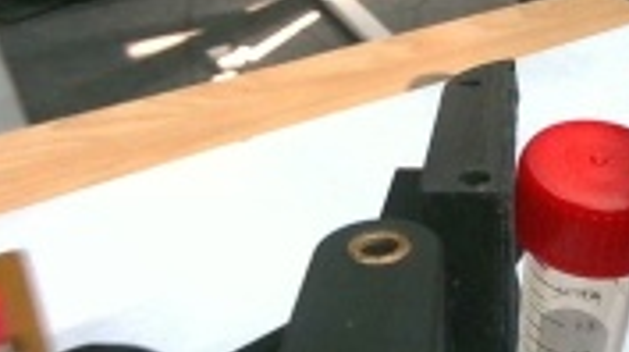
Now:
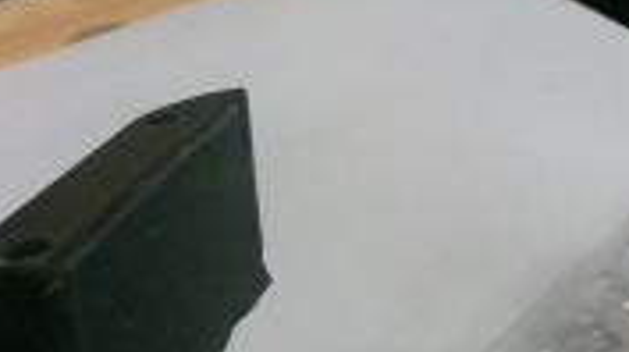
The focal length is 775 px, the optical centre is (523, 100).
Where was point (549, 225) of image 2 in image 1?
out of view
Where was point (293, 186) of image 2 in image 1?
hidden
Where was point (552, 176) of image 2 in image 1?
out of view
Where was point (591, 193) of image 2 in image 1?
out of view
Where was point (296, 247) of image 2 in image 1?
hidden
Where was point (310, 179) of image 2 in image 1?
out of view
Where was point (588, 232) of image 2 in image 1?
out of view
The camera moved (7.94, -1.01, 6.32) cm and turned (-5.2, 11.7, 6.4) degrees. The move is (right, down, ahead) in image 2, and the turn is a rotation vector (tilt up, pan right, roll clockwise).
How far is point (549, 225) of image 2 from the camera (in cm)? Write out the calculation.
Match in image 1: out of view, so can't triangulate
Depth ≈ 37.7 cm
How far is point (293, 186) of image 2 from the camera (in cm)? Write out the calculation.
Match in image 1: hidden, so can't triangulate
Depth ≈ 37.1 cm
